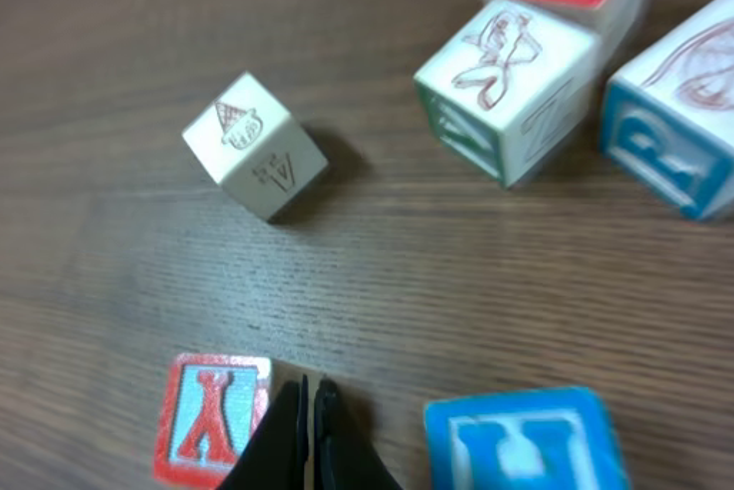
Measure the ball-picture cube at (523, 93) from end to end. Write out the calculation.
True size ≈ 3.9 cm
Edges: (460, 32), (565, 134)
Size in the image = √((565 - 460)² + (134 - 32)²) = 146 px
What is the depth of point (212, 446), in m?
0.106
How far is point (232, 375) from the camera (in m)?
0.110
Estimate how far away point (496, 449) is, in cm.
8.1
